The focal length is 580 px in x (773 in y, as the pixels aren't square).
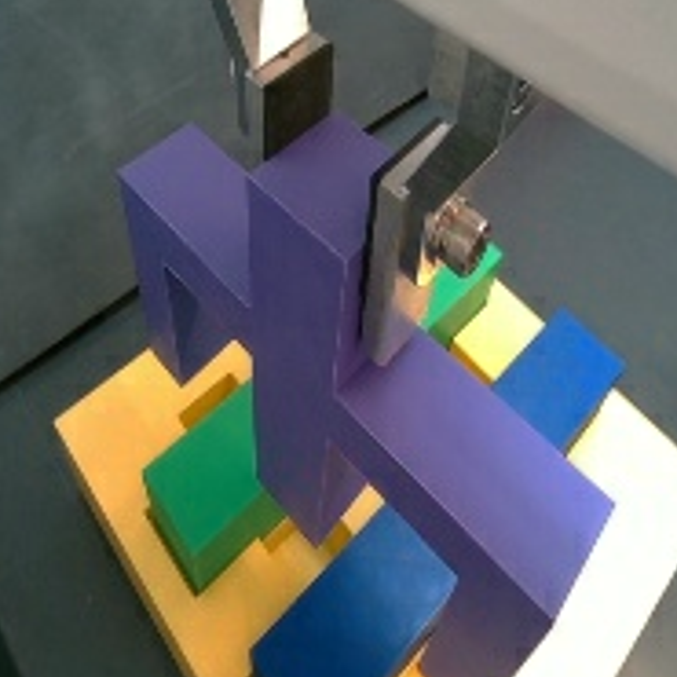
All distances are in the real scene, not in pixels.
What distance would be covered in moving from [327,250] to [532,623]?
0.076 metres

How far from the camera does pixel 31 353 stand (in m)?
0.339

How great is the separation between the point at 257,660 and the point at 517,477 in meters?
0.111

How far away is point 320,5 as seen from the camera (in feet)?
1.485

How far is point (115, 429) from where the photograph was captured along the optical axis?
267mm

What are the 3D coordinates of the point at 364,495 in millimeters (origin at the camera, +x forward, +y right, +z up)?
(263, 12, -55)

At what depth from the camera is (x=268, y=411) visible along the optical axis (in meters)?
0.173

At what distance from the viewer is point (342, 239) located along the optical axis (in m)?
0.123

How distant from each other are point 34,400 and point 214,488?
170 millimetres

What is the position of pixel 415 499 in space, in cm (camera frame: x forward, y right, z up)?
(13.9, 1.8, -2.9)

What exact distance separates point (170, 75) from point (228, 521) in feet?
0.847

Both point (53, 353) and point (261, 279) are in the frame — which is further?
point (53, 353)

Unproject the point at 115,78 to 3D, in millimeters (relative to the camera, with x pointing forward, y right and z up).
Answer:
(365, -143, 125)

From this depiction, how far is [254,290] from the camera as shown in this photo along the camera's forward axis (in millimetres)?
149

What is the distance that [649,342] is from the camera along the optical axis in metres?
0.406

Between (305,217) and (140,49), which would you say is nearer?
(305,217)

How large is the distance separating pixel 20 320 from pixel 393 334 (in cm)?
28.7

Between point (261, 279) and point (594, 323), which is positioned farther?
point (594, 323)

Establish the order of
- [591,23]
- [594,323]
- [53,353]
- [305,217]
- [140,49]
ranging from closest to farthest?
[591,23]
[305,217]
[53,353]
[140,49]
[594,323]

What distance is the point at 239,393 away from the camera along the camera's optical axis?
251mm

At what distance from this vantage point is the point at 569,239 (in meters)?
0.452

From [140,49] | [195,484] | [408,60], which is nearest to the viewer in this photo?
[195,484]

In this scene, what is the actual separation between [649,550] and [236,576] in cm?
18.7
